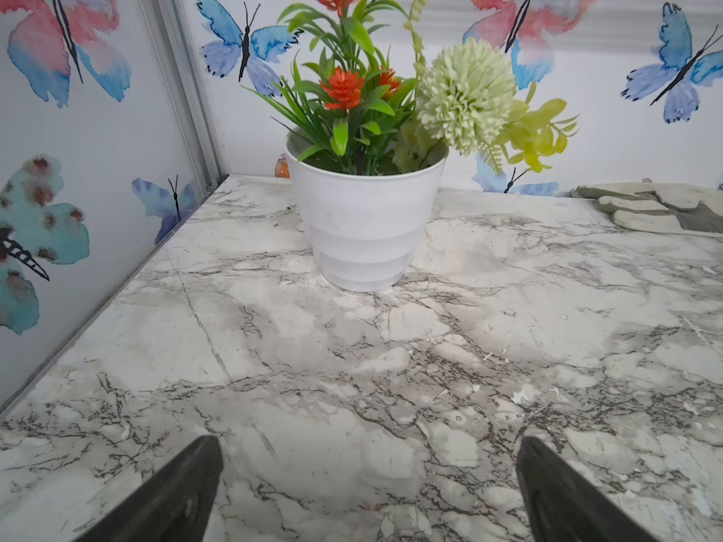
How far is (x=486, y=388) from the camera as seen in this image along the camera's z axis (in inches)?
8.55

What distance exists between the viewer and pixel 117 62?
34.0 cm

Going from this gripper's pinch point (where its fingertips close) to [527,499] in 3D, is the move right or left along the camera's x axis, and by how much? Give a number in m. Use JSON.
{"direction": "right", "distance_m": 0.046}

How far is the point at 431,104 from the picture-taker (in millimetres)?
195

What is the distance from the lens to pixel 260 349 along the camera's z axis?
0.24m

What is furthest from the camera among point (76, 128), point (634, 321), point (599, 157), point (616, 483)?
point (599, 157)

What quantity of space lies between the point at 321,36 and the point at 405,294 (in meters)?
0.20

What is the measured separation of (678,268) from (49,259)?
0.63 metres

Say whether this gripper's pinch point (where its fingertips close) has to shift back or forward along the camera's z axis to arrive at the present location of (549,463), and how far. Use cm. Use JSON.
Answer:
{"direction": "back", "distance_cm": 1.7}

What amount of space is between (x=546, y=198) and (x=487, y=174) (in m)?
0.09

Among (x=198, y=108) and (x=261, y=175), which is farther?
(x=261, y=175)

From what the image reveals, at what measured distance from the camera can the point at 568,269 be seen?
31.7cm

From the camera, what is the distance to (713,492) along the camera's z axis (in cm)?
17.4

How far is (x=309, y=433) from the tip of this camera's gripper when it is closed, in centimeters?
11.3

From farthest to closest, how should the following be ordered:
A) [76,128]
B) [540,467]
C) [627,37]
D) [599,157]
[599,157] → [627,37] → [76,128] → [540,467]

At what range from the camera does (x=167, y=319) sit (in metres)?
0.26

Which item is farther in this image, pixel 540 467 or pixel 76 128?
pixel 76 128

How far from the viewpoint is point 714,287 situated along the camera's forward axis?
30.4 centimetres

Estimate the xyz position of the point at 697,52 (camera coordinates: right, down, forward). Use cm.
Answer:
(40.4, -24.6, 36.6)

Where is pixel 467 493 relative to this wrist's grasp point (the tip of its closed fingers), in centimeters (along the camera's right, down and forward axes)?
(6.0, 6.7, 7.7)

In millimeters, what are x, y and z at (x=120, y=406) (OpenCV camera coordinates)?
(-159, 84, 201)

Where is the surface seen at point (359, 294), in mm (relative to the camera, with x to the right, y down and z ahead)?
(-1, 21, 282)

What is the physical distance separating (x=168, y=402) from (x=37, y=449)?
2.76 inches

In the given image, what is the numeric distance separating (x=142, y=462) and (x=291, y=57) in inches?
17.17

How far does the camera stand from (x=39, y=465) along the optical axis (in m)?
0.17

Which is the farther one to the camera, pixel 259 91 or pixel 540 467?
pixel 259 91

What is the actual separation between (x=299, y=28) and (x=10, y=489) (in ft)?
1.00
